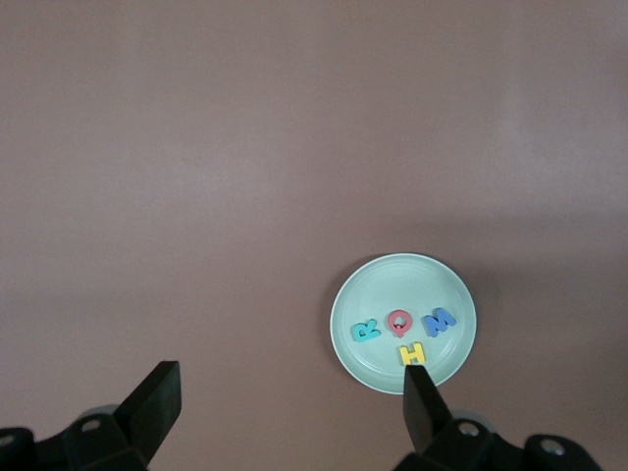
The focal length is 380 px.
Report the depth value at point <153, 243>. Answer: Roughly 21.3 inches.
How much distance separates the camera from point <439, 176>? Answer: Roughly 20.5 inches.
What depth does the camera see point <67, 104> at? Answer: Roughly 20.7 inches.
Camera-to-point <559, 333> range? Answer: Roughly 21.2 inches.
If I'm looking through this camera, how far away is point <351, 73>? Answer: Roughly 20.1 inches.
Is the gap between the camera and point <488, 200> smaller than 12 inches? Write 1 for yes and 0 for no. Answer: 0
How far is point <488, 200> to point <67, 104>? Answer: Roughly 23.6 inches.
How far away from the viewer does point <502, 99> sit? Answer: Roughly 20.0 inches.
